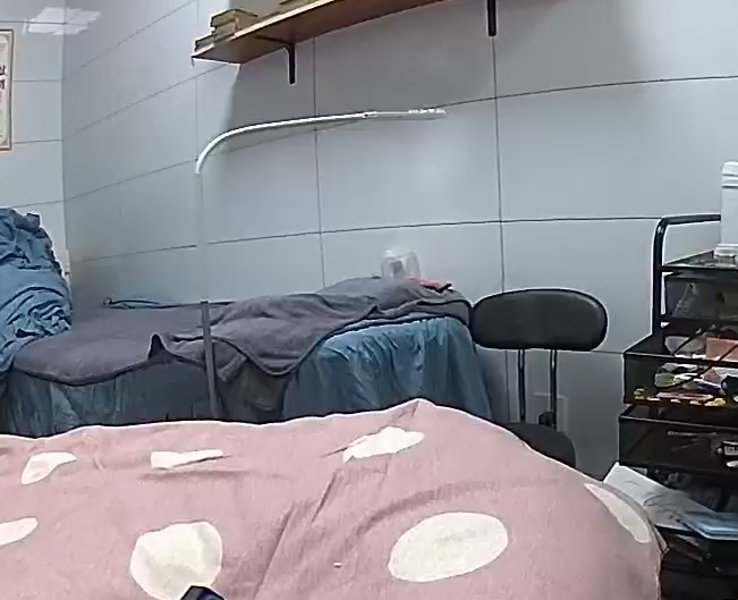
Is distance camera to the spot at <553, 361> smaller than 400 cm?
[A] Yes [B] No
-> [A]
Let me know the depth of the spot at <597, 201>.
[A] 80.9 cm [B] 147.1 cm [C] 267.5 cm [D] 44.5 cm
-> [B]
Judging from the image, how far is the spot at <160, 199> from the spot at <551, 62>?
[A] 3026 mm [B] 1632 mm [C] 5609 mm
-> [B]
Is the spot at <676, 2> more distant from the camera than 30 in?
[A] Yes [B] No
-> [A]
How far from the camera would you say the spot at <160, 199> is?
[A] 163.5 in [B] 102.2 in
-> [B]
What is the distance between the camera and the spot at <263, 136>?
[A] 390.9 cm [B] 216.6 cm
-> [B]
